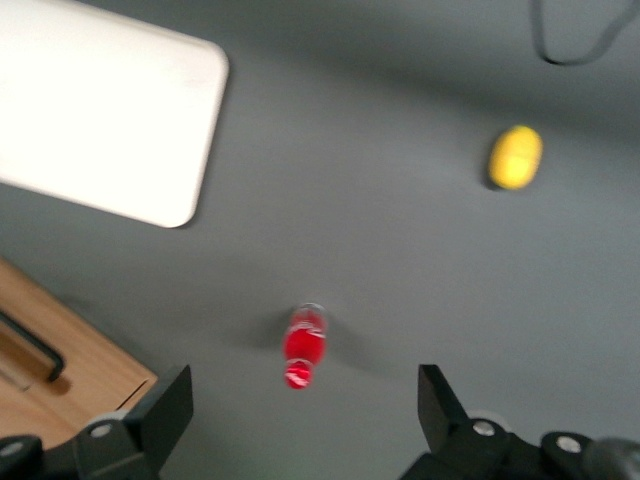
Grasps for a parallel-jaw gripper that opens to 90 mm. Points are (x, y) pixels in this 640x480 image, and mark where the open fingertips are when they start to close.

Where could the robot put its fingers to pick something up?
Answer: [[269, 364], [330, 369]]

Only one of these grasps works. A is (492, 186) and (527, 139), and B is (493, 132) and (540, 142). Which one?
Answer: B

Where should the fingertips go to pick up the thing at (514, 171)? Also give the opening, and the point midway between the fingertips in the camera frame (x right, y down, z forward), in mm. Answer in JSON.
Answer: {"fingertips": [[479, 166], [541, 152]], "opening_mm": 89, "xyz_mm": [264, -115, 545]}

